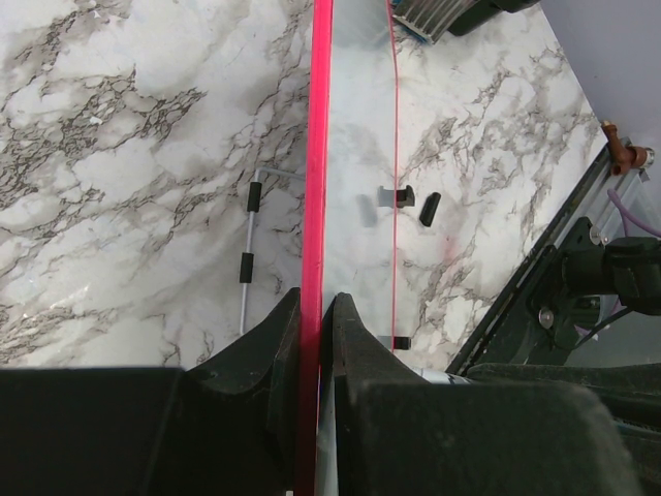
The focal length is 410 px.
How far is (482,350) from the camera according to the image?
490 millimetres

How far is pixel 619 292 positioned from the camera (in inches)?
19.45

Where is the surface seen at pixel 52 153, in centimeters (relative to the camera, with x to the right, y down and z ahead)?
(-20.6, -7.3, 29.3)

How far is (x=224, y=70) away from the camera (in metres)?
0.363

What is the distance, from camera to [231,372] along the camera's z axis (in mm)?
76

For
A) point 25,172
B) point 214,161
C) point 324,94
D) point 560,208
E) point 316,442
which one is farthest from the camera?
point 560,208

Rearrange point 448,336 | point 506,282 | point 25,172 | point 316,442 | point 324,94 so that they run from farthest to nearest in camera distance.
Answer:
point 506,282 → point 448,336 → point 25,172 → point 324,94 → point 316,442

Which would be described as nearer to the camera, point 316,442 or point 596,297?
point 316,442

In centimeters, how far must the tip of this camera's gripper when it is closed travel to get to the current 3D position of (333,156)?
5.3

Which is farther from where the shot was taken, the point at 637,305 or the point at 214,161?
the point at 637,305

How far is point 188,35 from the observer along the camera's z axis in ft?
1.148

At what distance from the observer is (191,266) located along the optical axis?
0.333 metres

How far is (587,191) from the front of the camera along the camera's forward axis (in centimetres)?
63.7

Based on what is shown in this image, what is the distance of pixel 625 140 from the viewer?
698 millimetres

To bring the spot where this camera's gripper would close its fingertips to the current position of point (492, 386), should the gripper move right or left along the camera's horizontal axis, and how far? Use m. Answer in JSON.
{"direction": "right", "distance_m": 0.020}

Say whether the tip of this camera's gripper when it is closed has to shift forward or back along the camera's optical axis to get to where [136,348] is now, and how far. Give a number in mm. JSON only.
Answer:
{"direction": "forward", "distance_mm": 158}

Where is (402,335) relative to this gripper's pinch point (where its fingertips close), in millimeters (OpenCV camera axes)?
(80, 69, 281)

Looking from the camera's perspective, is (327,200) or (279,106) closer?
(327,200)

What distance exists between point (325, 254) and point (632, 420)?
10.7 centimetres

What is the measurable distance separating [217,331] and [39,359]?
0.123 meters

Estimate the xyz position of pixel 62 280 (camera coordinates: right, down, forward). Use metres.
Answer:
(-0.195, 0.020, 0.288)

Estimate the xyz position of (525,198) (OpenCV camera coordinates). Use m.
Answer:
(0.266, -0.075, 0.557)

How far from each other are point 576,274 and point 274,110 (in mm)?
451

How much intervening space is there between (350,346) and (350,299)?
0.139 ft

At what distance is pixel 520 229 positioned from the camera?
545 mm

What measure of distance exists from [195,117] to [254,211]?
0.094 m

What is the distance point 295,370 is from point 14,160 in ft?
0.958
